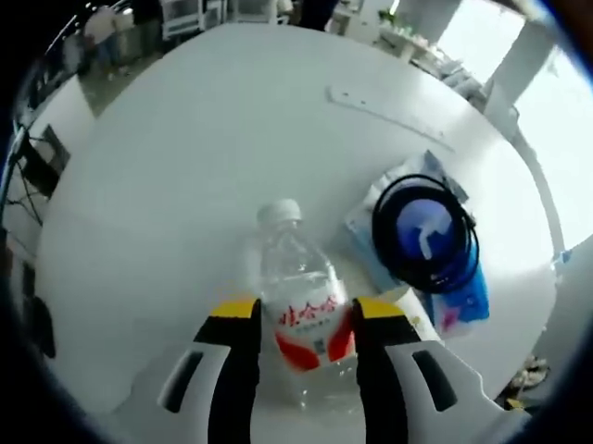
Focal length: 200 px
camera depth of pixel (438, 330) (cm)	14.6
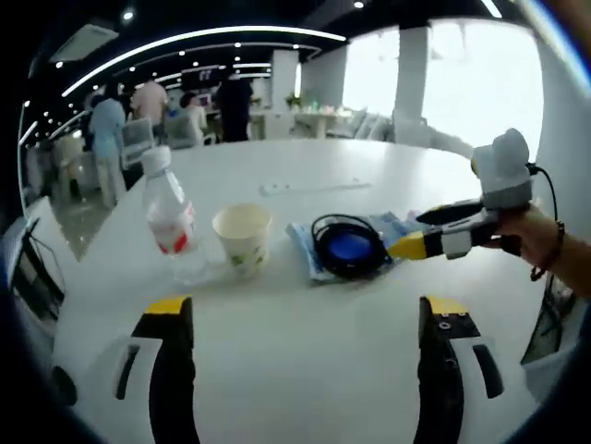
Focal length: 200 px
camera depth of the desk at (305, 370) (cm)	14.8
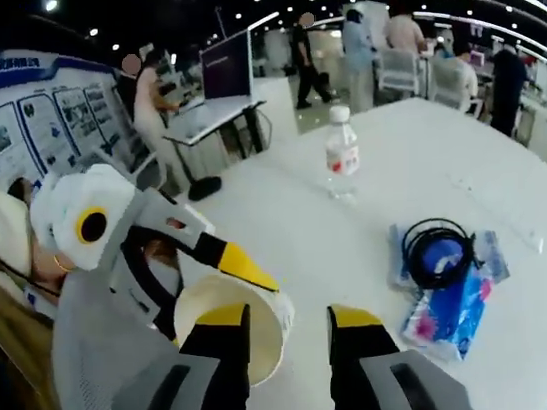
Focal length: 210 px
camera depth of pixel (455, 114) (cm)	60.9
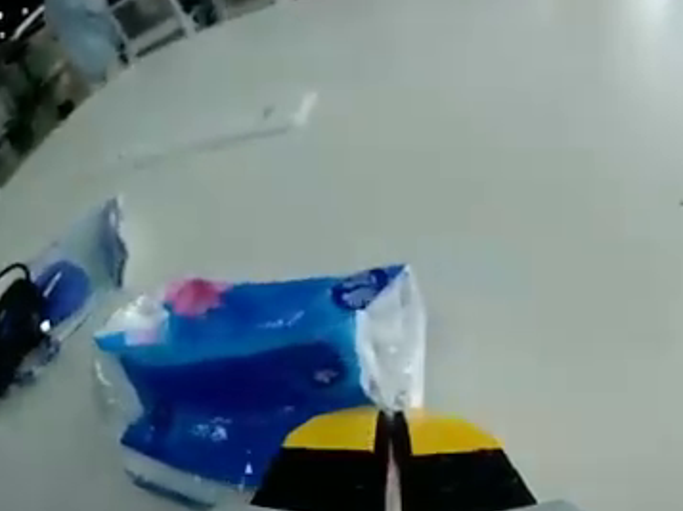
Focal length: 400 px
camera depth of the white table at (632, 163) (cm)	17.7
